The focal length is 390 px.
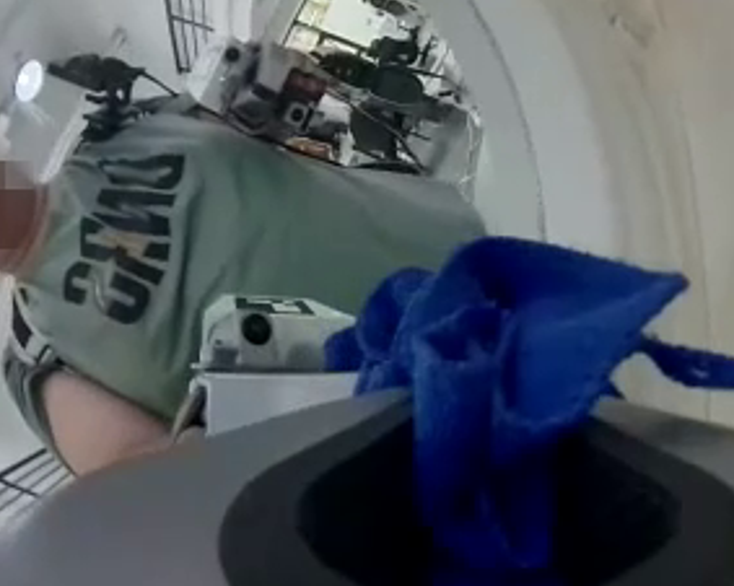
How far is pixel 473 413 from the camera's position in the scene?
8.5cm

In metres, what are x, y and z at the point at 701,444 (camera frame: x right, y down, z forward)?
(0.064, 0.035, 0.061)

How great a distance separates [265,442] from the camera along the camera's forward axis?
0.296 feet

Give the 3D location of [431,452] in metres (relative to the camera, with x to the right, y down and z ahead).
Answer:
(0.013, 0.036, 0.089)

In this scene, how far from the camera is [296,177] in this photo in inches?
18.93

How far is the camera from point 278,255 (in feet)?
1.505

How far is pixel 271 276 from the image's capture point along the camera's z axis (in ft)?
1.495

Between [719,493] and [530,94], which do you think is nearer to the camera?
[719,493]

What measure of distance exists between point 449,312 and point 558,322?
0.091ft

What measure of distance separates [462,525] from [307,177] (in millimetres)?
449

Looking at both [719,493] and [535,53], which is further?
[535,53]

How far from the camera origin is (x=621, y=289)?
8.1 centimetres

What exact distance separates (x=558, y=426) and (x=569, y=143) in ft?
0.331

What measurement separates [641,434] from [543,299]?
0.128 ft

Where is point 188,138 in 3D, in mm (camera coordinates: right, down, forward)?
(-236, -184, 476)

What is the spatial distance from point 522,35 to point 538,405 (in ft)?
0.452

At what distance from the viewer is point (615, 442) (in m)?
0.071

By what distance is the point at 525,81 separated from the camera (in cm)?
12.9

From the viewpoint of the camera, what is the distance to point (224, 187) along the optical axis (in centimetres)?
46.2

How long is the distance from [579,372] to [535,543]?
46 millimetres
